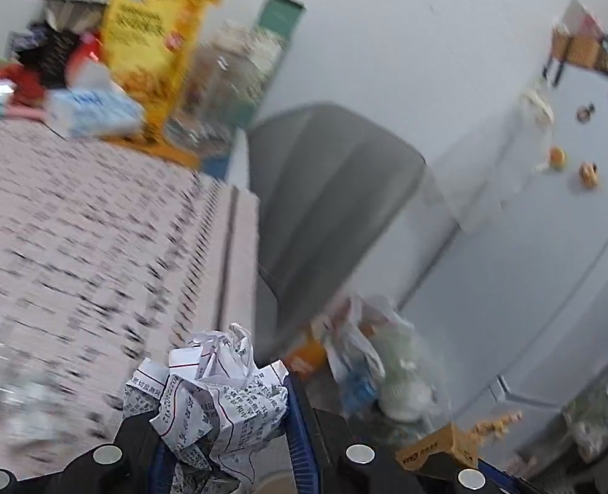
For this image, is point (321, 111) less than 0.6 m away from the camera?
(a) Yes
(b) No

(b) No

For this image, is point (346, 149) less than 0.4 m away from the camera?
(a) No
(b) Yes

(a) No

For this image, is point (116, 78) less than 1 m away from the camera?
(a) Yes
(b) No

(a) Yes

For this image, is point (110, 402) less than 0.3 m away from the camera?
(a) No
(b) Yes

(b) Yes

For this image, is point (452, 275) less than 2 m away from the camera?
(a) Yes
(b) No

(a) Yes

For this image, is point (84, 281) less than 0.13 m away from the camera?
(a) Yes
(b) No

(b) No

